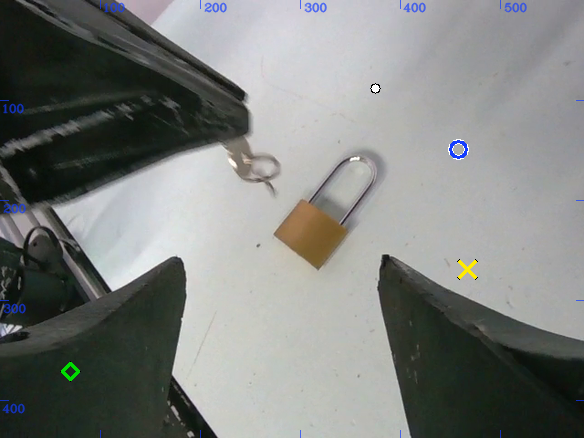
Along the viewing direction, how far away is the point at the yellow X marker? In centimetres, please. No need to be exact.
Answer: 32 cm.
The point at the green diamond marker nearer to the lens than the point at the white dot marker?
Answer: Yes.
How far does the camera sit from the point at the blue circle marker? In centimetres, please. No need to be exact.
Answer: 36 cm.
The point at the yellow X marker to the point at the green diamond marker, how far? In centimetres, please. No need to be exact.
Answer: 31 cm.
